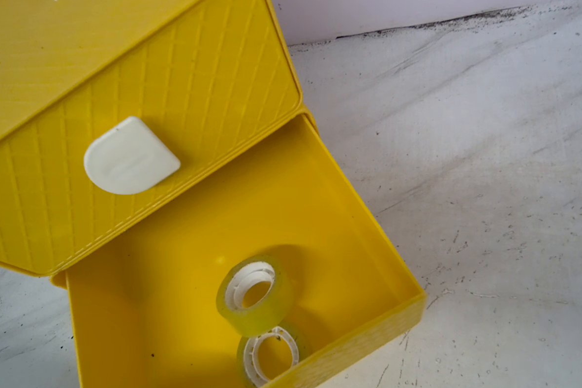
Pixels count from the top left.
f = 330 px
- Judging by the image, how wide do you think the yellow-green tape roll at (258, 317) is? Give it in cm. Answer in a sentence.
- A gripper closing on the yellow-green tape roll at (258, 317) needs an opening of about 4.6 centimeters.
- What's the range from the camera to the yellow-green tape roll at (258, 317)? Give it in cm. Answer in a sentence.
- The depth of the yellow-green tape roll at (258, 317) is 19.9 centimeters.
